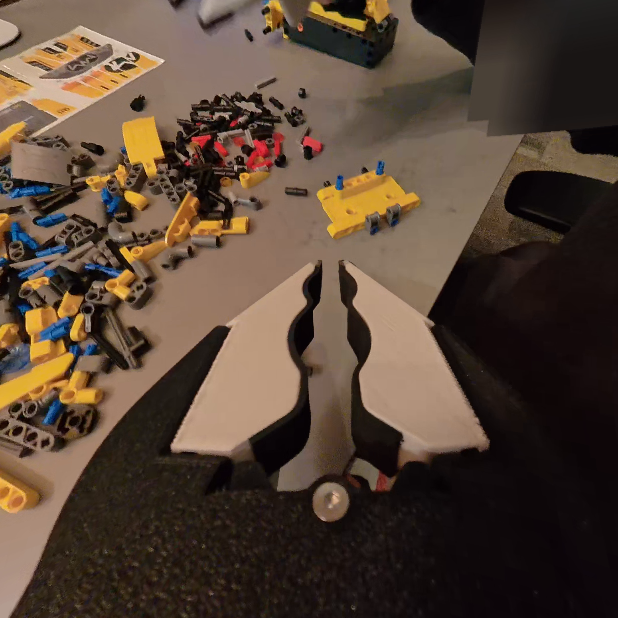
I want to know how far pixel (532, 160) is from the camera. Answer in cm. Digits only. 129.6
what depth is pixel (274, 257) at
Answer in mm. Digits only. 212
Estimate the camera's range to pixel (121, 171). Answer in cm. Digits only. 24.3
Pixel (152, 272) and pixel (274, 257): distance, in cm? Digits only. 7.6
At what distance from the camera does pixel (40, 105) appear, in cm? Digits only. 29.8
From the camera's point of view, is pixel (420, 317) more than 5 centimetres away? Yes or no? Yes
